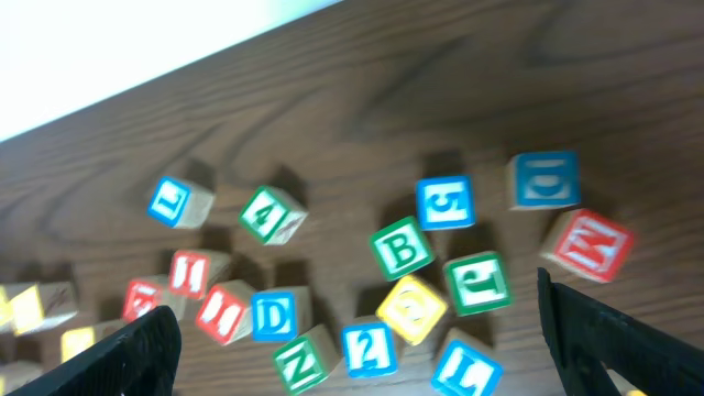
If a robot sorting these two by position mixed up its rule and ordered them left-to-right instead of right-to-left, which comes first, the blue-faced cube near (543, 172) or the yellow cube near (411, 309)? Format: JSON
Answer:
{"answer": "the yellow cube"}
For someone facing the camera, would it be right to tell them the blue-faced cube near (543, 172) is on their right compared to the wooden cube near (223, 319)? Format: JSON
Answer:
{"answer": "no"}
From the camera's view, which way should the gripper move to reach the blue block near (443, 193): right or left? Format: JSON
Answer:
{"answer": "right"}
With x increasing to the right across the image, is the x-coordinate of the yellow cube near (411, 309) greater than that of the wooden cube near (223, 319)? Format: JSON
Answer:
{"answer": "yes"}
